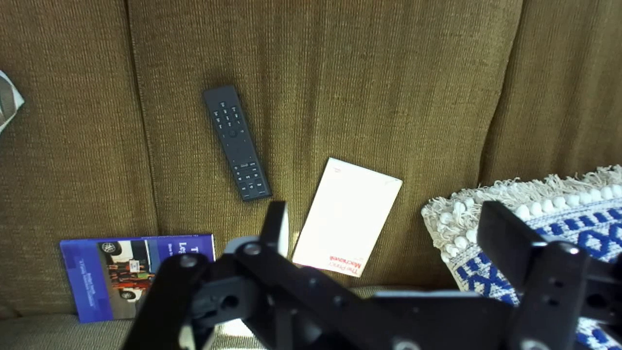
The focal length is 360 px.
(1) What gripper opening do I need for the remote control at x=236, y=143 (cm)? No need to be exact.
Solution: 4 centimetres.
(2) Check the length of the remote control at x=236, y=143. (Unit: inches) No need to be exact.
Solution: 7 inches.
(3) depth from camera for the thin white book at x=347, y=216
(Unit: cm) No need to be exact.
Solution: 58 centimetres.
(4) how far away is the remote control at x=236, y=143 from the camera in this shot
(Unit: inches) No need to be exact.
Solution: 20 inches.
